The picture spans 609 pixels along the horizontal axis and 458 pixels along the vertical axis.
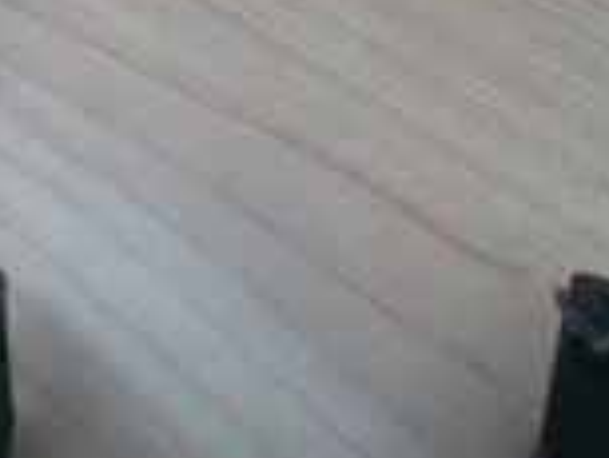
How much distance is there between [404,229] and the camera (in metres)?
0.123

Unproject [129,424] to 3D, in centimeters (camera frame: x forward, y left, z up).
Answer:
(10.3, 2.1, -2.4)

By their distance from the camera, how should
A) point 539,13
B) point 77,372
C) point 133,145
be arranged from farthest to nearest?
point 539,13 → point 133,145 → point 77,372

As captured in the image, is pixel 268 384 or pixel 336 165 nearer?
pixel 268 384

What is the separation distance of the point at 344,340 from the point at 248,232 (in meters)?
0.020

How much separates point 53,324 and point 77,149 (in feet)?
0.094

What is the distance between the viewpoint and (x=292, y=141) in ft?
0.426

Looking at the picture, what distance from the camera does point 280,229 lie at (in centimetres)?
12.1

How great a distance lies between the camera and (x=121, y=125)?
0.128 m

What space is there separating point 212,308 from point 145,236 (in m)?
0.014

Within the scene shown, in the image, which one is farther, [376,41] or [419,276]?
[376,41]

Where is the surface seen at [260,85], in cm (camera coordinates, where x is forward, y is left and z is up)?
(13.5, 0.7, 2.2)

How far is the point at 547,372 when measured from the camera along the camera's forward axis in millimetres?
113

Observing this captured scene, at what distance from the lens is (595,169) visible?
0.132 metres

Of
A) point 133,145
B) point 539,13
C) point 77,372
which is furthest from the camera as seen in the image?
point 539,13

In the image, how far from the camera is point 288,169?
12.7 cm

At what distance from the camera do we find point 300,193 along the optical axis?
12.5 cm

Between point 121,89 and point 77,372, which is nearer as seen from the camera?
point 77,372

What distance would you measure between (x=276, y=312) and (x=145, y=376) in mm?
19

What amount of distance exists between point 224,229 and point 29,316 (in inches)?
1.15

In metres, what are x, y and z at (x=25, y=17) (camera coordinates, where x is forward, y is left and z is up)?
(0.139, 0.045, 0.034)

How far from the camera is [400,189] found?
0.127 m

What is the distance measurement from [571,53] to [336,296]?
6.0cm
